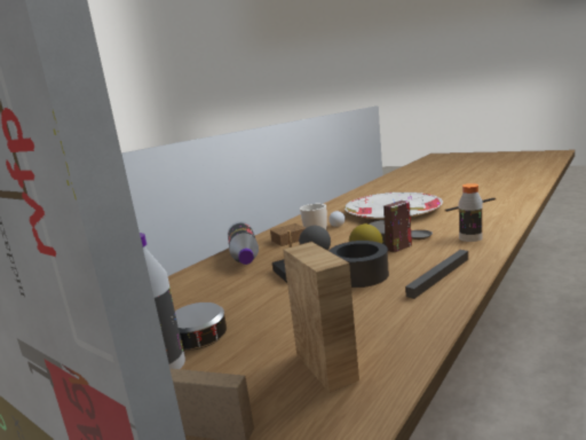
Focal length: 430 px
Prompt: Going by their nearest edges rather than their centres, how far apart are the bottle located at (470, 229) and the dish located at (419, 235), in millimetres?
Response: 54

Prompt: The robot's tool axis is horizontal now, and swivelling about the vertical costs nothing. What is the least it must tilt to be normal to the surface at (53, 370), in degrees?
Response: 0

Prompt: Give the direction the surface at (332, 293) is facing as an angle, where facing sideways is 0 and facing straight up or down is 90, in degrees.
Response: 0

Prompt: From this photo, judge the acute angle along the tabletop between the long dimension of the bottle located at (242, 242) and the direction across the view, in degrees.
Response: 79

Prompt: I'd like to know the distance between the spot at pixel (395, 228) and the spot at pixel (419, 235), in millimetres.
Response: 116

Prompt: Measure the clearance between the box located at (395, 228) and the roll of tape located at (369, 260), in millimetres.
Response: 70

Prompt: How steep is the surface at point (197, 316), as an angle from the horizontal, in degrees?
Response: 0

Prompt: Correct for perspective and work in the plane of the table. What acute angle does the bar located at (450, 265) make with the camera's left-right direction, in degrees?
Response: 44

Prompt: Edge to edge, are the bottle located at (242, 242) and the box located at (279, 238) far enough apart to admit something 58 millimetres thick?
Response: no

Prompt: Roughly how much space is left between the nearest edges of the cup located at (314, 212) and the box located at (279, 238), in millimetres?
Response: 17

